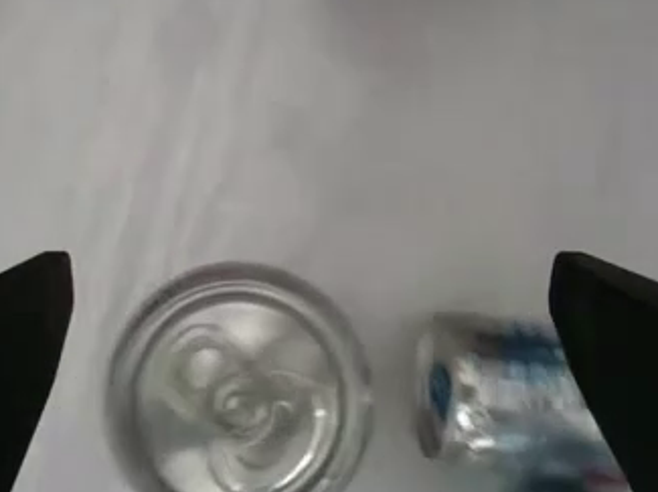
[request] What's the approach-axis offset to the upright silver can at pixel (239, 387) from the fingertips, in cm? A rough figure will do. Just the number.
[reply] 2
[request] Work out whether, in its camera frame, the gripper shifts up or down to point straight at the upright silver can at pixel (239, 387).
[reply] down
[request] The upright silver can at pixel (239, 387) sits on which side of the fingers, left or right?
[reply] left
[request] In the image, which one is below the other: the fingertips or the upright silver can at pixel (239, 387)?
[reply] the upright silver can at pixel (239, 387)
